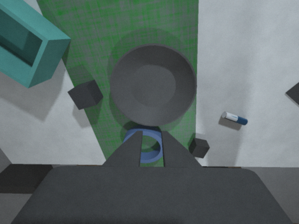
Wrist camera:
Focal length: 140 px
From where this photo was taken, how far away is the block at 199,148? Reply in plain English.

Along the camera's viewing axis, the block at 199,148 is 30.1 centimetres out.

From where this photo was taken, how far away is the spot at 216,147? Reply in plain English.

Along the camera's viewing axis, the spot at 216,147 is 33.4 centimetres out.

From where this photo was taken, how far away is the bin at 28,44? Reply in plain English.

Along the camera's viewing axis, the bin at 28,44 is 23.0 centimetres out.

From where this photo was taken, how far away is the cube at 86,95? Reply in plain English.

Along the camera's viewing axis, the cube at 86,95 is 23.5 centimetres out.

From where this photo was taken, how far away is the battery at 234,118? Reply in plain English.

Along the camera's viewing axis, the battery at 234,118 is 27.5 centimetres out.

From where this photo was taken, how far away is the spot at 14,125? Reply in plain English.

Along the camera's viewing axis, the spot at 14,125 is 32.3 centimetres out.

